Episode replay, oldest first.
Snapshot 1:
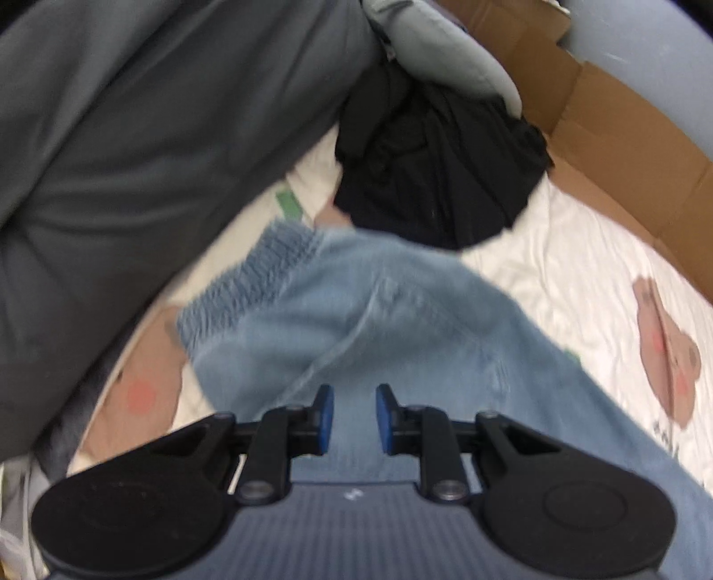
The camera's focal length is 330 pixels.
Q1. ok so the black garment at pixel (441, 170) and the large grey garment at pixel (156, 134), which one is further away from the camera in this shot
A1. the black garment

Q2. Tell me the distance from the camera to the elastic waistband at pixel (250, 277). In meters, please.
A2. 0.278 metres

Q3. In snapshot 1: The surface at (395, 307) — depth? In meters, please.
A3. 0.270 metres

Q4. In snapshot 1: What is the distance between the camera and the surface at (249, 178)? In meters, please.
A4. 0.357 metres

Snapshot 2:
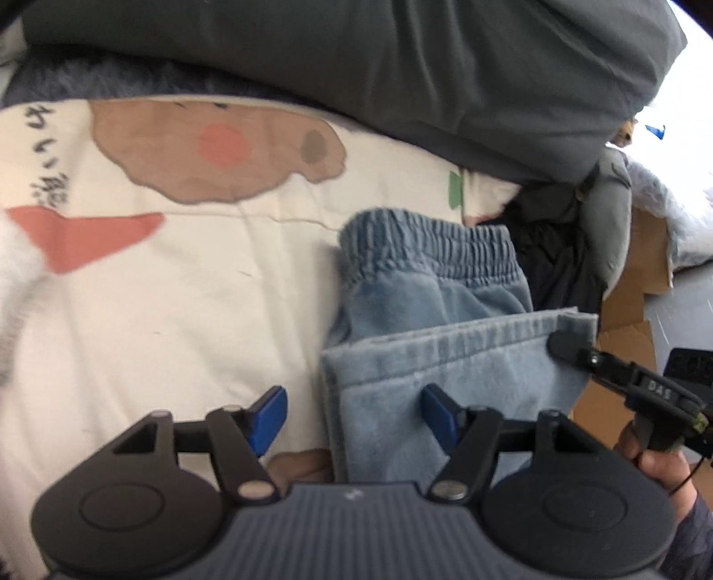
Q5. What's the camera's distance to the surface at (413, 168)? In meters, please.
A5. 0.334 metres

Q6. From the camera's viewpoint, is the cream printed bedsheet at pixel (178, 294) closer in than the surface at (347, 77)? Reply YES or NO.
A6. YES

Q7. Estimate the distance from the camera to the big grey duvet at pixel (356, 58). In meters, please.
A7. 0.212 metres

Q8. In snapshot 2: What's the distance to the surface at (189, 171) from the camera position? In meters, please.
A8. 0.178 metres

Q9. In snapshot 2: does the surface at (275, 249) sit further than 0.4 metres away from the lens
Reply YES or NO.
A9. NO

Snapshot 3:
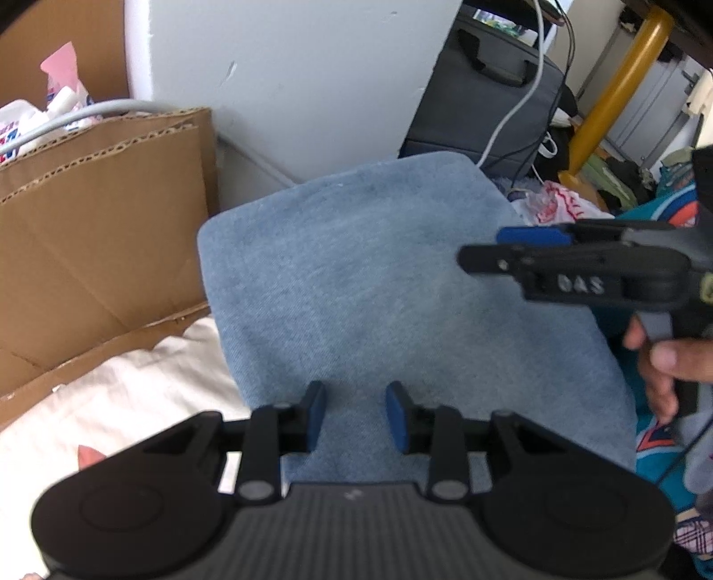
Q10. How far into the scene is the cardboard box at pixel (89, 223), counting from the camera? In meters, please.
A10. 0.167 metres

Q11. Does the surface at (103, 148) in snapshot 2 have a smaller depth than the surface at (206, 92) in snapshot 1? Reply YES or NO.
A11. YES

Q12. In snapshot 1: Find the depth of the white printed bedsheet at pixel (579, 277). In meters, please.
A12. 0.359 metres

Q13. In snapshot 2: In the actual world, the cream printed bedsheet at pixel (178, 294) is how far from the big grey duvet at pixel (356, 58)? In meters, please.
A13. 0.226 metres

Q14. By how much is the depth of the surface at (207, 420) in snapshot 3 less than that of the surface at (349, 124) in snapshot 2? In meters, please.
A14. 0.204 metres

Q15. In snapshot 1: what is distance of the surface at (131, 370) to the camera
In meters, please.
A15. 0.286 metres

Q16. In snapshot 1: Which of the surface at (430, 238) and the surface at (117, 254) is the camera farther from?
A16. the surface at (430, 238)

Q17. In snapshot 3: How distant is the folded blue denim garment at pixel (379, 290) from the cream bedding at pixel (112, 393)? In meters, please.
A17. 0.268 metres

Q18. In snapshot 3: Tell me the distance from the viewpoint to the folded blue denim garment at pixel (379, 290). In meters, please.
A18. 0.185 metres

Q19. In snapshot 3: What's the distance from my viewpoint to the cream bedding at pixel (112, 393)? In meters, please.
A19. 0.240 metres

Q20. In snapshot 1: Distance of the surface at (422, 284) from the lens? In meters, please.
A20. 0.277 metres

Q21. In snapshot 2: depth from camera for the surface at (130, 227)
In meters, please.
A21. 0.148 metres

